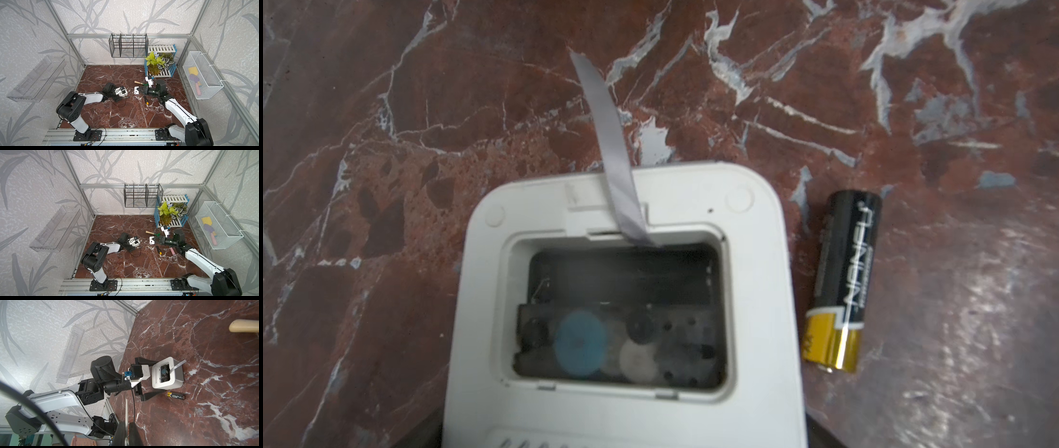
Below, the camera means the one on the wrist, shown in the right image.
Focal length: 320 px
From the fingertips, the distance to the battery at 846,276 comes to 7.7 centimetres.
From the fingertips, the distance to the alarm at 624,432 comes to 2.8 centimetres.
